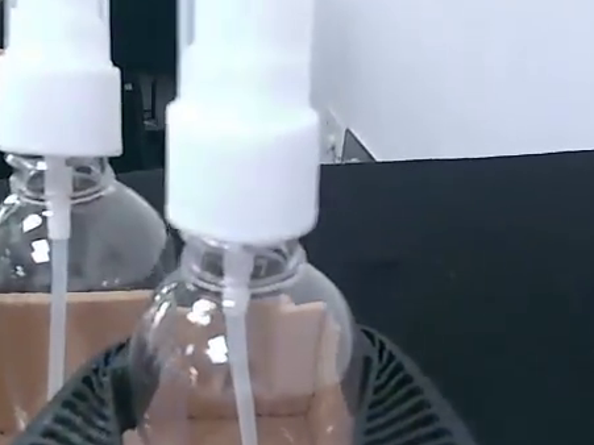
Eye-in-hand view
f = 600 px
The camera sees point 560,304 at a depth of 246 mm.
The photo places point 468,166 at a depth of 335 mm.
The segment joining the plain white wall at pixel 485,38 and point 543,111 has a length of 151 mm.
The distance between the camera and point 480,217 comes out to 294 mm.
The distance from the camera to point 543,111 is 709 mm.
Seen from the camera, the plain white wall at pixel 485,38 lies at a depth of 804 mm.
